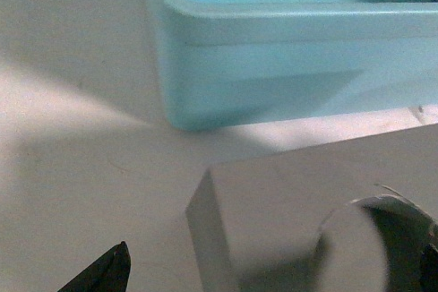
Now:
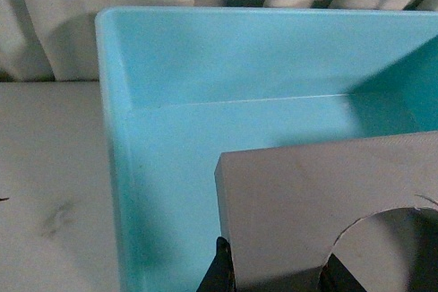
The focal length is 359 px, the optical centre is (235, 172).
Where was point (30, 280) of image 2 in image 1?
[9, 1]
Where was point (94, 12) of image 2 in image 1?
out of view
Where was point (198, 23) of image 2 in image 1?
out of view
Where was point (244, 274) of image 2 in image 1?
moved
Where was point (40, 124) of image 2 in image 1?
out of view
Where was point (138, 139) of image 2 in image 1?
out of view
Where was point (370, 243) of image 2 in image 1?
moved
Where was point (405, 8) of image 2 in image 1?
out of view
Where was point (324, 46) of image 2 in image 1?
out of view
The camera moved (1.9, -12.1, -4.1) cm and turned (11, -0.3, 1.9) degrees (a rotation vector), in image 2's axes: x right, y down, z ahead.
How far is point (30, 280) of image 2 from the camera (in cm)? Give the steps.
In image 1: (9, 1)
Lens distortion: small
Without the rotation = (9, 1) rotated by (-11, 0.3, -1.9) degrees = (22, 87)
Disparity in y = 87 - 280 = -193 px
Pixels from centre = 87 - 172 = -85 px
Depth = (focal length * move down - pixels from centre * move ahead) / disparity = (359 * (-12.1) - (-85) * (-4.1)) / (-193) = (-4343.9 - 348.5) / (-193) = -4692.4 / (-193) = 24.3 cm
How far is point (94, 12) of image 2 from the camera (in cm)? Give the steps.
In image 1: out of view, so can't triangulate
Depth by eye: about 23.8 cm
